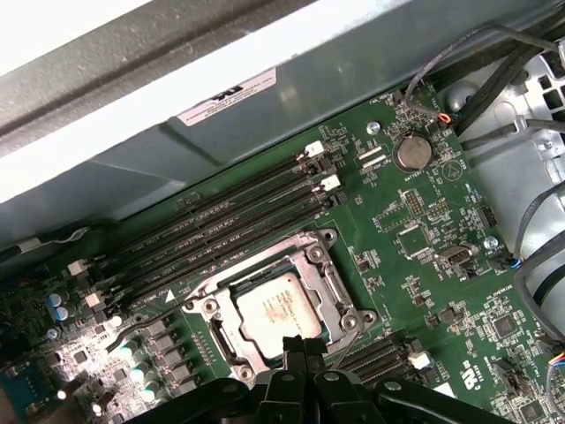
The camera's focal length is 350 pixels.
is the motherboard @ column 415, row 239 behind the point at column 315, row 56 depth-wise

yes

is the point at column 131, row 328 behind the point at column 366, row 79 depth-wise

yes

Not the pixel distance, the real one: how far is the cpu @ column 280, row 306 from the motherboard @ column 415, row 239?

91 mm

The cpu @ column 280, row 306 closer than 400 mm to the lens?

yes

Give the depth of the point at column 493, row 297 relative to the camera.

215 mm

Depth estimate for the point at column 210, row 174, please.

205 mm

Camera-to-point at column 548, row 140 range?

221 mm

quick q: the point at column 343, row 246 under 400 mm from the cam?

yes

